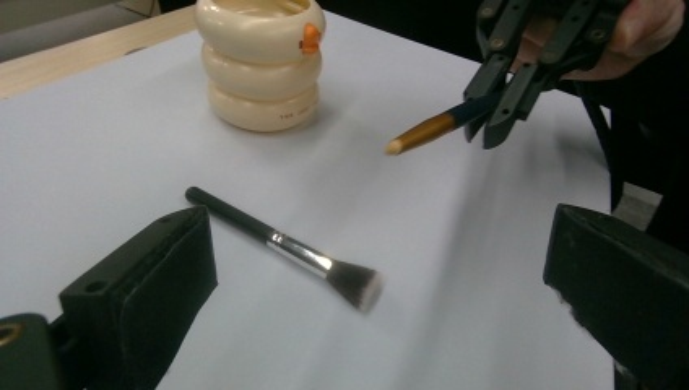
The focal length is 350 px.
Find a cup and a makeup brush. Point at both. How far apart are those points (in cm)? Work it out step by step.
Cup: at (262, 67), depth ≈ 27.0 cm
Makeup brush: at (280, 242), depth ≈ 22.8 cm
Offset in the image plane ≈ 13.1 cm
Depth offset = 27.0 - 22.8 = 4.2 cm
Distance = sqrt(offset in the image plane^2 + depth offset^2) = sqrt(13.1^2 + 4.2^2) = 13.8 cm
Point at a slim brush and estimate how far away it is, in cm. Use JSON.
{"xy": [431, 132], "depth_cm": 11.4}
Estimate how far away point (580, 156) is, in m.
0.357
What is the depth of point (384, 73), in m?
0.422
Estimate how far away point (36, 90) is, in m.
0.316
